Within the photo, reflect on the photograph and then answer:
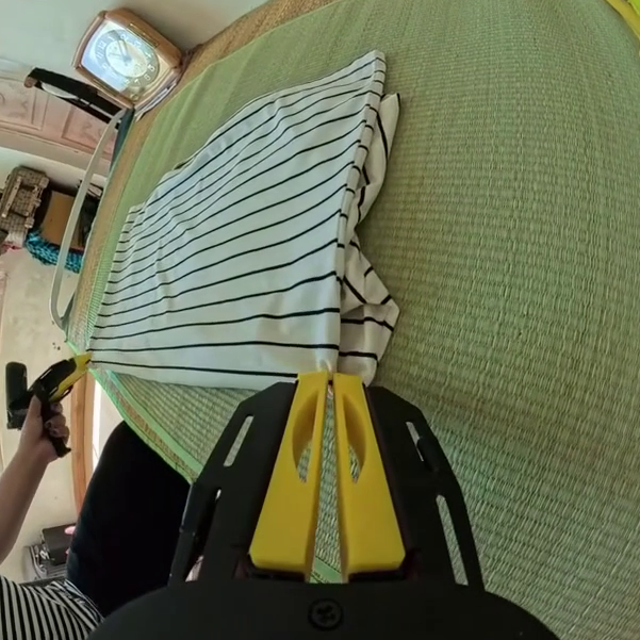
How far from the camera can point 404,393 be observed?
0.574 ft

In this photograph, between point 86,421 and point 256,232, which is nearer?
point 256,232

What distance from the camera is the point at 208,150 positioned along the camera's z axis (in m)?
0.39

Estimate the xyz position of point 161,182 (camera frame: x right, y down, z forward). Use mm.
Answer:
(-284, -262, 483)

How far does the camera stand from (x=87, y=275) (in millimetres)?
774

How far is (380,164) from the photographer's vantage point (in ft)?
0.71

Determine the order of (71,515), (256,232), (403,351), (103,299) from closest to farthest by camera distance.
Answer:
1. (403,351)
2. (256,232)
3. (103,299)
4. (71,515)

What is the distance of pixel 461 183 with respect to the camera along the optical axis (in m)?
0.18

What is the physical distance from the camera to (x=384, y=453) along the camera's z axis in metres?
0.08

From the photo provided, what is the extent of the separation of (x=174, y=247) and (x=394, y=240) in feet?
0.99

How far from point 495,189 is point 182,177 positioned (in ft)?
1.43

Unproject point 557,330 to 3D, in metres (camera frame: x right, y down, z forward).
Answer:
(0.128, -0.001, 0.131)

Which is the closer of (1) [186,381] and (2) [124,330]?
(1) [186,381]

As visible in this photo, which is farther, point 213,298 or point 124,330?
point 124,330

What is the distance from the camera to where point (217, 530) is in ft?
0.18

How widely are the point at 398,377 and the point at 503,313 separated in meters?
0.07

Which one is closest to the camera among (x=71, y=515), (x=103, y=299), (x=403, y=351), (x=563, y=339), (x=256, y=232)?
(x=563, y=339)

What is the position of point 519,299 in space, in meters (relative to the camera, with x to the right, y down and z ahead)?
(0.112, -0.016, 0.148)

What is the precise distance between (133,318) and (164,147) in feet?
1.35

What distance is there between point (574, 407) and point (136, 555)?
20.55 inches

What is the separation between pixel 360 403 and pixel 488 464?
0.10m

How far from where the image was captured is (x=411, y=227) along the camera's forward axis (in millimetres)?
200

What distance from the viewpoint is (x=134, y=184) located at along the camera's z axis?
2.092ft
